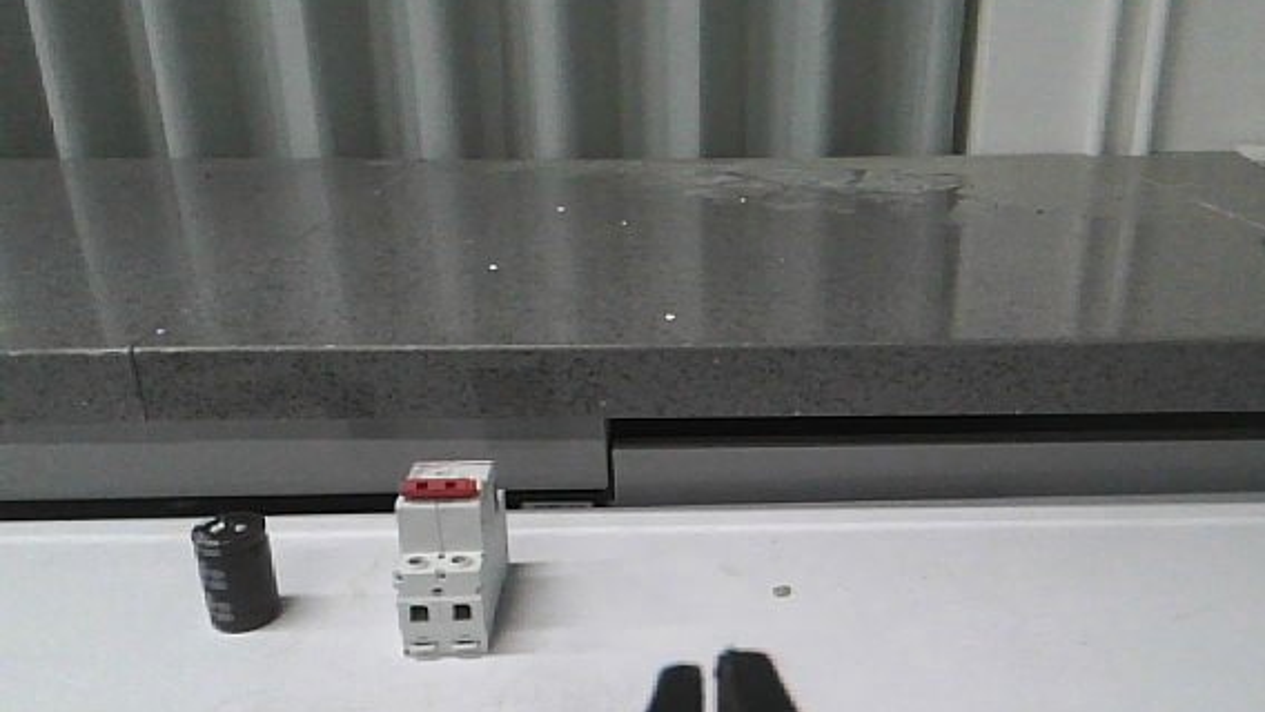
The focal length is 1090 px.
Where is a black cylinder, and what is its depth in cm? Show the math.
Pixel: (230, 546)
Edge pixels: (224, 514), (250, 629)
Size in pixels = sqrt((250 - 224)^2 + (629 - 514)^2) = 118 px
Real size ≈ 5.1 cm
Distance = focal length * real size / size in pixels = 1090 * 5.1 / 118 = 47.1 cm
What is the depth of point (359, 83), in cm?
102.5
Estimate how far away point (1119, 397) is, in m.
0.562
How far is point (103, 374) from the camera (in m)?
0.545
